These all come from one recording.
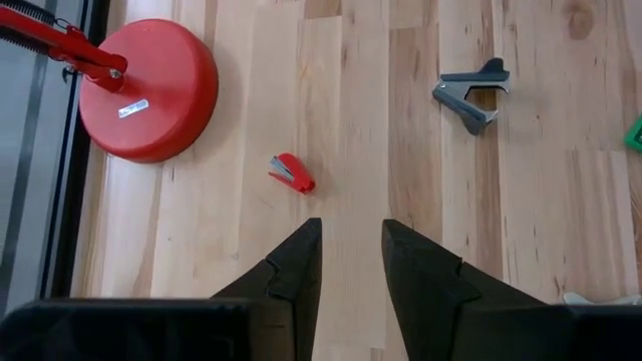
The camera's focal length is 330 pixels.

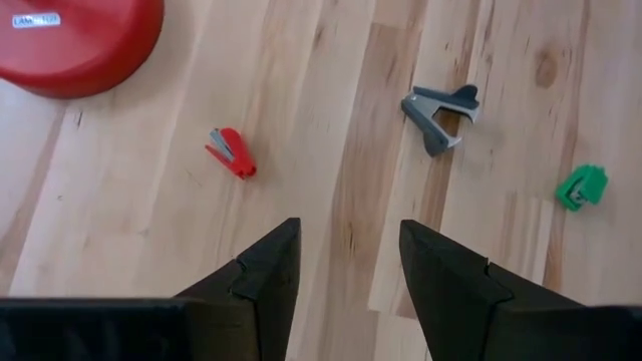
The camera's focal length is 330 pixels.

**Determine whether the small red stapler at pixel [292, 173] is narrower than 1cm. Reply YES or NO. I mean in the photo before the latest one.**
NO

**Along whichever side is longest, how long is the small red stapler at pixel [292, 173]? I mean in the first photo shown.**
Around 4.5cm, longest side.

